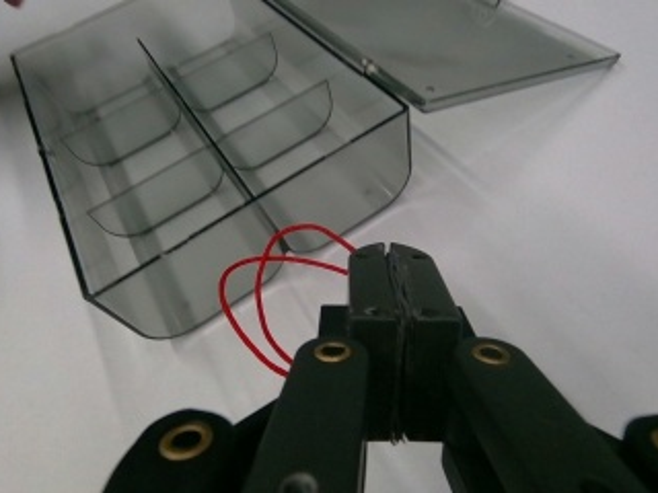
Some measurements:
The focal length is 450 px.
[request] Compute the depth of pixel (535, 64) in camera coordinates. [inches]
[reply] 8.8 inches.
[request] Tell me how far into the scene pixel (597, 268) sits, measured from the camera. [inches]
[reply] 6.2 inches.
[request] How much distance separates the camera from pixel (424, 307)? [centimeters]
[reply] 7.4 centimeters.
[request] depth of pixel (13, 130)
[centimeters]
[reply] 28.1 centimeters.
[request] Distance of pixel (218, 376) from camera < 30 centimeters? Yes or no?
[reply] Yes.
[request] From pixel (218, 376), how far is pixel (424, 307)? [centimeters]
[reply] 11.1 centimeters.
